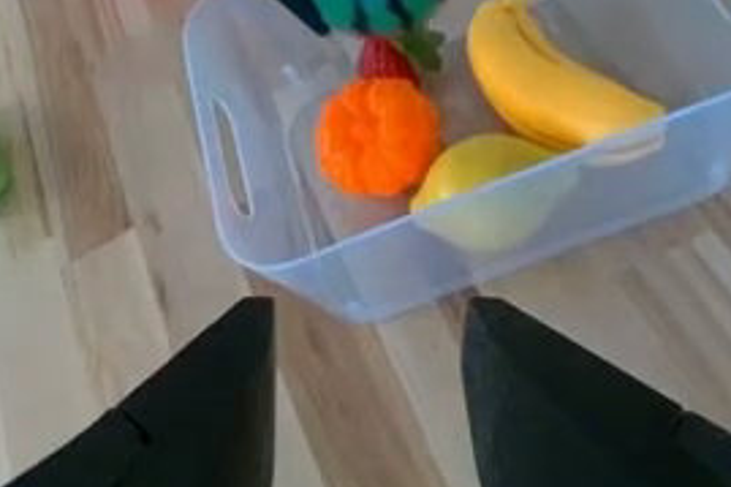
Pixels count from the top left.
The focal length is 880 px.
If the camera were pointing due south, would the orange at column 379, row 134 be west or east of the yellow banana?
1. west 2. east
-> 2
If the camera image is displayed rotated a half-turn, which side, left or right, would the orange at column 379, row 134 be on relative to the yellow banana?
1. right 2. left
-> 1
